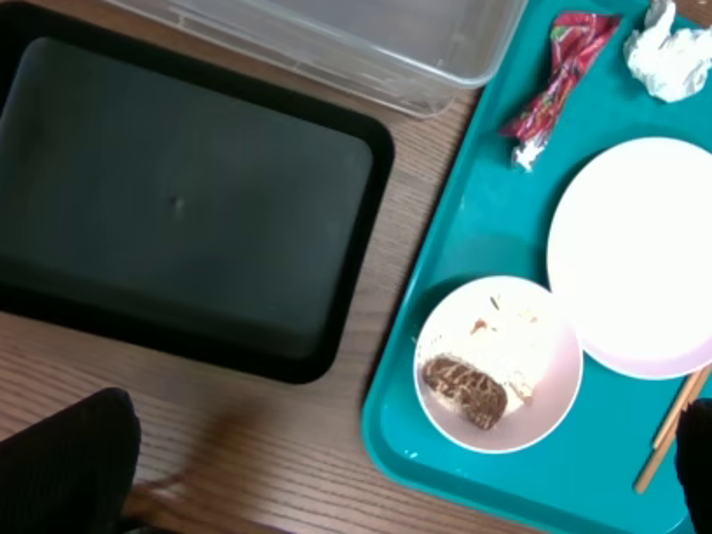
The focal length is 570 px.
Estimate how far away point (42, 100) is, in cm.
37.8
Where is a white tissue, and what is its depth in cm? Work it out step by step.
Location: (670, 56)
Opposite edges: (634, 32), (707, 71)
Apparent span = sqrt((707 - 634)**2 + (71 - 32)**2) = 83 px
Physical span ~ 6.4 cm
Distance = focal length * physical span / apparent span = 570 * 6.4 / 83 = 44.0 cm
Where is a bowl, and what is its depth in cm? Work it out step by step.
Location: (554, 356)
Opposite edges: (458, 288), (534, 441)
Apparent span = sqrt((534 - 458)**2 + (441 - 288)**2) = 171 px
Physical span ~ 12.0 cm
Distance = focal length * physical span / apparent span = 570 * 12.0 / 171 = 40.0 cm
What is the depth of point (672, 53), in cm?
42.7
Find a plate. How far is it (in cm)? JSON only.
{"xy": [655, 238], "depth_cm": 45.4}
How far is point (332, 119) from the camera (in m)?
0.411
